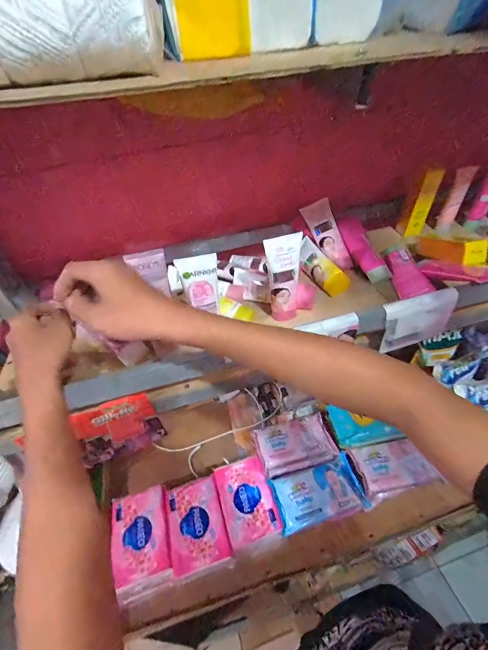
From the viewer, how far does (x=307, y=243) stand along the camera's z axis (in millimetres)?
634

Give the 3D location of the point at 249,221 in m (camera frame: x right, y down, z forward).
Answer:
(0.012, -0.235, 0.690)

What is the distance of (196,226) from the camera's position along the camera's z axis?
70.4 cm

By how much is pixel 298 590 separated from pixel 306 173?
1379mm

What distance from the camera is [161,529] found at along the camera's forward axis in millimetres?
604

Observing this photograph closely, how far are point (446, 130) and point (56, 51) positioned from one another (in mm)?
560

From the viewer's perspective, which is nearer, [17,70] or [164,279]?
[17,70]

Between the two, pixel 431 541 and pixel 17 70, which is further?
pixel 431 541

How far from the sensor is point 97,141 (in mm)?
561

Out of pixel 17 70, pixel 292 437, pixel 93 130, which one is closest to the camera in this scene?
pixel 17 70

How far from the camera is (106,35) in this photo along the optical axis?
0.22 metres

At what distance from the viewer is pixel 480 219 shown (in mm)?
670

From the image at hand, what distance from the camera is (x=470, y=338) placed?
2.722 ft

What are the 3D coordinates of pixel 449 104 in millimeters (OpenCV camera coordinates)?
(320, -344, 473)

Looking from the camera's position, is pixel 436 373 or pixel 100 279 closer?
pixel 100 279

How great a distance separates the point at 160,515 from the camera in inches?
24.44

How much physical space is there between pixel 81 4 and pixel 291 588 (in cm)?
153.7

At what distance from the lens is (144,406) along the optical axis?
0.45 meters

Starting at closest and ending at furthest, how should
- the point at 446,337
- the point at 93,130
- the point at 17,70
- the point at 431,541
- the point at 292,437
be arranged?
the point at 17,70
the point at 93,130
the point at 292,437
the point at 446,337
the point at 431,541

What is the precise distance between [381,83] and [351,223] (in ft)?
0.79

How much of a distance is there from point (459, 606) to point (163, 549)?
3.837ft

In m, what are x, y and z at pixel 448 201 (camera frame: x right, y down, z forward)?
(0.443, -0.268, 0.660)

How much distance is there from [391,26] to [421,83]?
0.643ft
